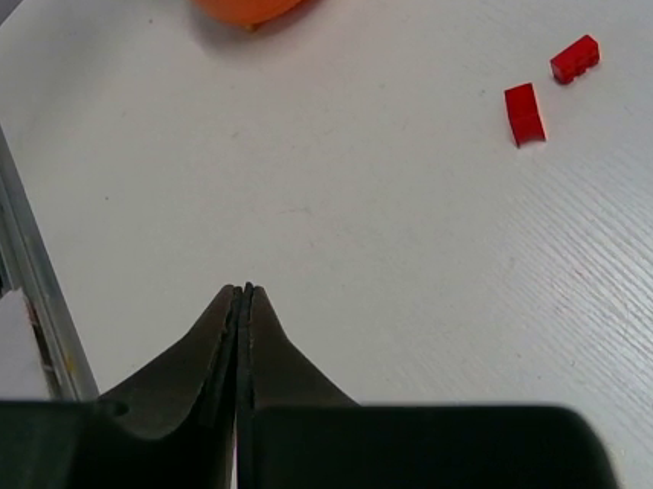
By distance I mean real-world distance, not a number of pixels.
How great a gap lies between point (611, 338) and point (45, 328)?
423 millimetres

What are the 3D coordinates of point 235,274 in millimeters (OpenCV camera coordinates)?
(-65, 21, 419)

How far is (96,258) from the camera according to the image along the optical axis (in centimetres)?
49.0

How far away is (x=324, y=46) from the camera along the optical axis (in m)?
0.457

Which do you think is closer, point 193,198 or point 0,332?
point 193,198

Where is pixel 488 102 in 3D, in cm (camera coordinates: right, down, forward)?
(10.0, -8.8, 37.8)

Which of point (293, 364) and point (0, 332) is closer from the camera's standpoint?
point (293, 364)

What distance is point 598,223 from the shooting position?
32.6 cm

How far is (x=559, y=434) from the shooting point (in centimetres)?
3.5

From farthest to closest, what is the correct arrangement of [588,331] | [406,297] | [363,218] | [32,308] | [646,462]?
[32,308], [363,218], [406,297], [588,331], [646,462]

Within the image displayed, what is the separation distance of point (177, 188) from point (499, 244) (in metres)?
0.258

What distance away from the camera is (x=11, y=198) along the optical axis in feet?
1.909

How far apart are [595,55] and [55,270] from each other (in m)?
0.443

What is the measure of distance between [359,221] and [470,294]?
87 millimetres

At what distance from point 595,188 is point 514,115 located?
2.41 inches

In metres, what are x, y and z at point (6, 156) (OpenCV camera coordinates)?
(-0.346, -0.096, 0.613)

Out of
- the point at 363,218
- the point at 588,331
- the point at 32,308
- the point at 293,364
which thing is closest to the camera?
the point at 293,364

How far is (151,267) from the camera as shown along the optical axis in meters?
0.459

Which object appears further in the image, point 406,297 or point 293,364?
point 406,297

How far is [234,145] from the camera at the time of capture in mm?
464

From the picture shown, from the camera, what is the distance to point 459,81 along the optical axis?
0.393 metres

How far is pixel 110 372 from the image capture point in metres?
0.440

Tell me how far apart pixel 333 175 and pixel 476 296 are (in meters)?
0.130
